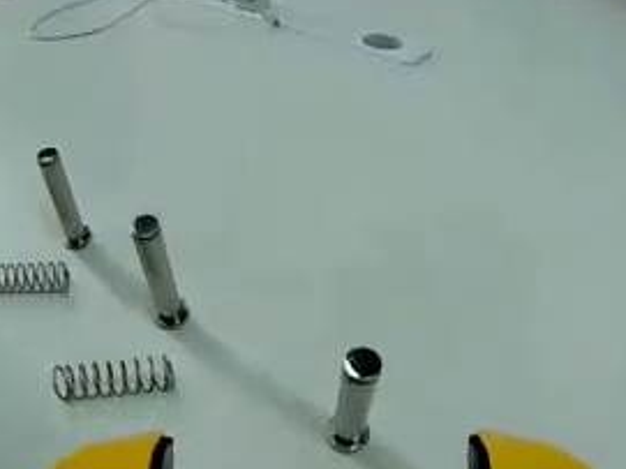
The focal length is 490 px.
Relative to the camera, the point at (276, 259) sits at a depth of 0.24 m.
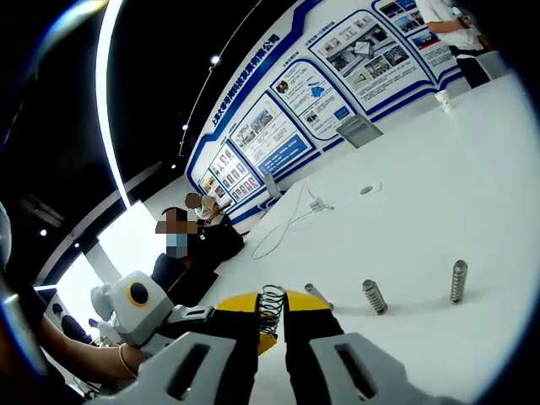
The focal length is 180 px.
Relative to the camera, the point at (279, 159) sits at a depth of 2.69 m.
